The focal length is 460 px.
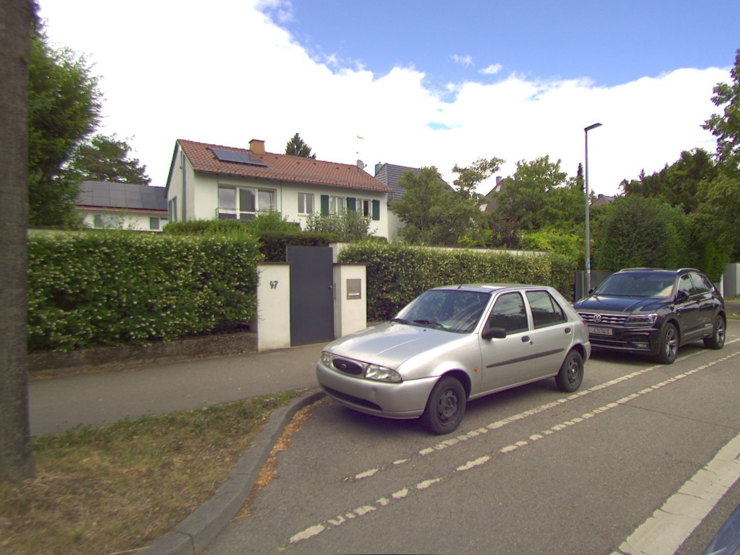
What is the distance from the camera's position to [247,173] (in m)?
22.8

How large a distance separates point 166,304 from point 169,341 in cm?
53

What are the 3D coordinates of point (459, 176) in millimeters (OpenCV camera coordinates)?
(2940, -3194, 15003)

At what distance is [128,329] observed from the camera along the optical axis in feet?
21.4

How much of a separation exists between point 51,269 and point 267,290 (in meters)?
2.98

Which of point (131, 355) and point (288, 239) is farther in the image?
point (288, 239)

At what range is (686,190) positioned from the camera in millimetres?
29584

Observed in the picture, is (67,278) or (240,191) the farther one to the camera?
(240,191)

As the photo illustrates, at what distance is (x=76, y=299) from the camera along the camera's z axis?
20.8ft

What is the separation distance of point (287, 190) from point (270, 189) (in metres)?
0.91

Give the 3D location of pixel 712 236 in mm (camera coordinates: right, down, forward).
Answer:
(17150, -1990, 22274)

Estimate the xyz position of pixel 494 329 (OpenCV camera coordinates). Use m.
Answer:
(1.30, 0.52, 4.74)

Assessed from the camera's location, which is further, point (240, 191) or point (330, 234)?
point (240, 191)

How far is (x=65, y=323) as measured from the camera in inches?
242

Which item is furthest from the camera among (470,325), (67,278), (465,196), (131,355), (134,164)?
(134,164)

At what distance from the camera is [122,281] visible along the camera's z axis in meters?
6.44

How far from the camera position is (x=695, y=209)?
24.0 m

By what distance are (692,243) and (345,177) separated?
59.4 feet

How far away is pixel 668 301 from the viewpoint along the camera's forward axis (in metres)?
7.80

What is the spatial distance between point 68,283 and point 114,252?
2.16ft

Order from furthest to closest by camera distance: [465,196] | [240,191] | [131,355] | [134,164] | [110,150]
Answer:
[134,164], [240,191], [465,196], [110,150], [131,355]

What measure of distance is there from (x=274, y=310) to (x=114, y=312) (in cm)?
243

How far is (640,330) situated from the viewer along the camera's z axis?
7526mm
